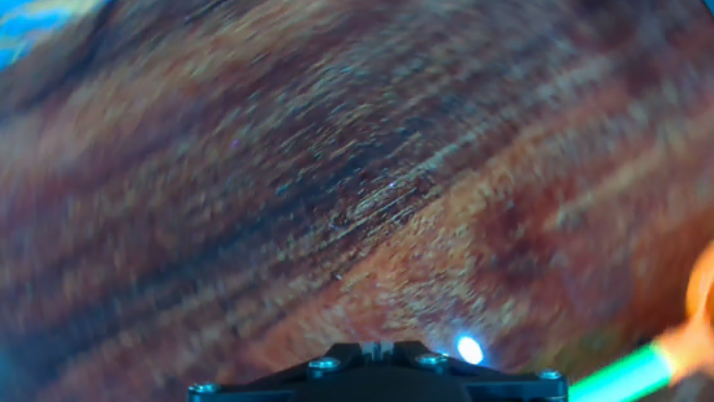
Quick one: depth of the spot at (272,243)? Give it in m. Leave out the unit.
0.350
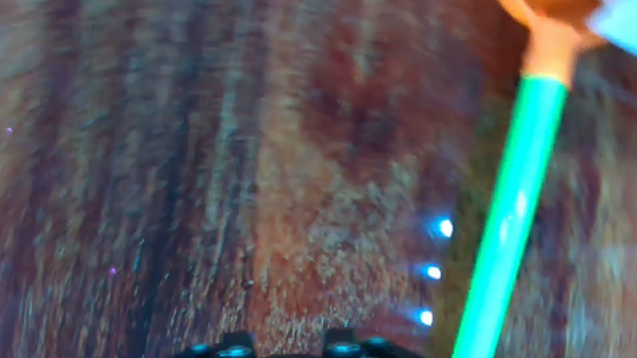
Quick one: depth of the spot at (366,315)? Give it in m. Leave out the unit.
0.339
